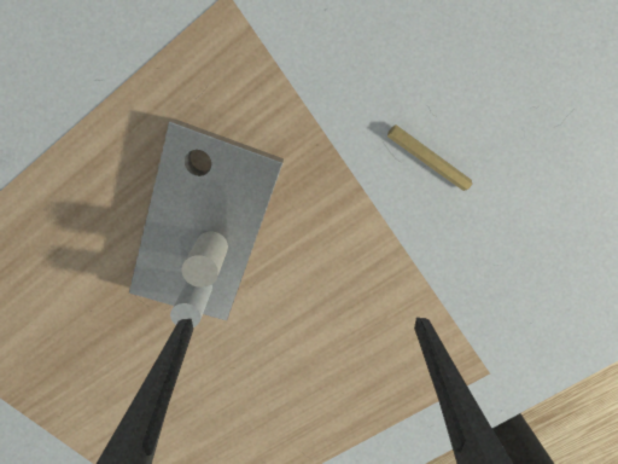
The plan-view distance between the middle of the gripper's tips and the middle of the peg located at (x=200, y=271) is 4.8 cm.
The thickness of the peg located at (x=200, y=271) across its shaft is 1.7 cm.
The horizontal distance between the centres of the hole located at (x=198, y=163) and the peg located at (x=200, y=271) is 4.5 cm.
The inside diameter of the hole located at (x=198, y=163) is 1.3 cm.
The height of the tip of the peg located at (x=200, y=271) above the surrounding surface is 2.9 cm.
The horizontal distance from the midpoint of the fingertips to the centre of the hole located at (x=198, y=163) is 6.1 cm.
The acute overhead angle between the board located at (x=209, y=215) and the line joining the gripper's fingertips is 69°.
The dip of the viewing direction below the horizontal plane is 68°.
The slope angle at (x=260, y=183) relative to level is 0°.
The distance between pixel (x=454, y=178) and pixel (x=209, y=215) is 13.1 cm.
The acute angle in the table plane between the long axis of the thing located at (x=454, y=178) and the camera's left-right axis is 34°.
